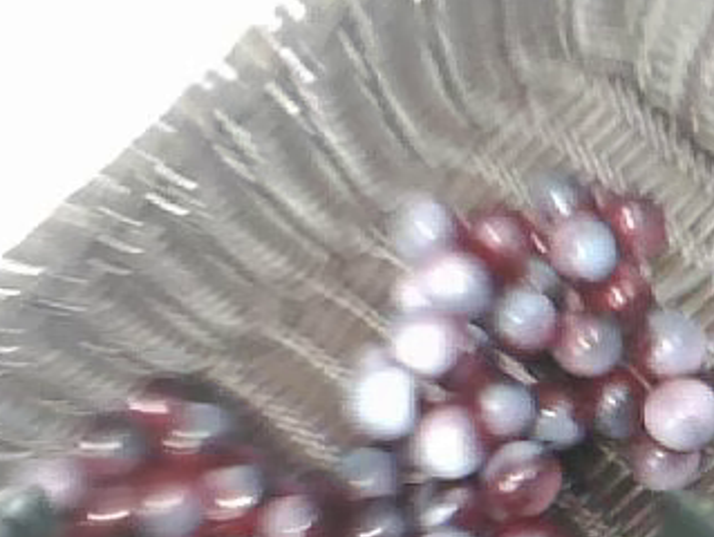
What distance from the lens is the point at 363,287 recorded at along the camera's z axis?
285mm

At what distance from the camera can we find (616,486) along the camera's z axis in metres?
0.271

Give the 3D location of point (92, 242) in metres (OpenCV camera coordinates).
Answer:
(-0.063, -0.006, 0.262)

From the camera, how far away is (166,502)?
0.856 feet

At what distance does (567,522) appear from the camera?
27.0 centimetres

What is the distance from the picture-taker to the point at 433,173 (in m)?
0.286

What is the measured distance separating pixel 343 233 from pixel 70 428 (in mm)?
85

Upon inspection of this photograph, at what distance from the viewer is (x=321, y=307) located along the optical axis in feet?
0.934

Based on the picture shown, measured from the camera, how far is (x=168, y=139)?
10.26 inches

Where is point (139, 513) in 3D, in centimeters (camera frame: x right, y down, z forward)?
(-5.2, 5.8, 26.0)

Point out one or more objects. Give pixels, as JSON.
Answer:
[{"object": "grapes", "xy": [457, 415]}]

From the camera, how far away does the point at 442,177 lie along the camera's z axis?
286 millimetres
